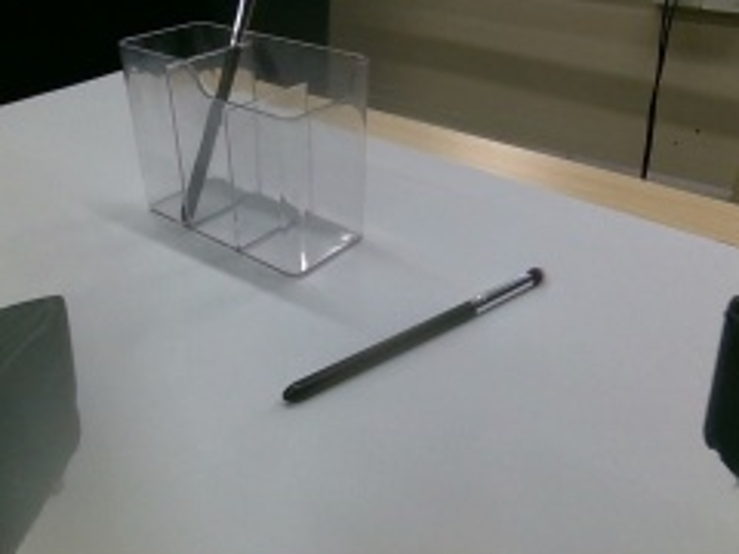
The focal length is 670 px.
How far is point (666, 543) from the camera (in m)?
0.210
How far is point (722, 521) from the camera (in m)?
0.217
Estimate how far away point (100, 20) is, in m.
1.002
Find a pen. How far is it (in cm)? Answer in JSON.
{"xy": [503, 293], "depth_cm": 32.2}
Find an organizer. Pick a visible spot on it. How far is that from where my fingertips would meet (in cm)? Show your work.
Where the fingertips would meet: pixel (384, 314), depth ≈ 11.2 cm
Organizer: pixel (281, 133), depth ≈ 29.9 cm
Ahead = object depth - fingertip depth = 29.9 - 11.2 = 18.7 cm
Right of the fingertips ≈ -3.1 cm
Down from the fingertips ≈ -7.0 cm
Total distance = √(ahead² + right² + down²) = √(18.7² + (-3.1)² + (-7.0)²) = 20.2 cm
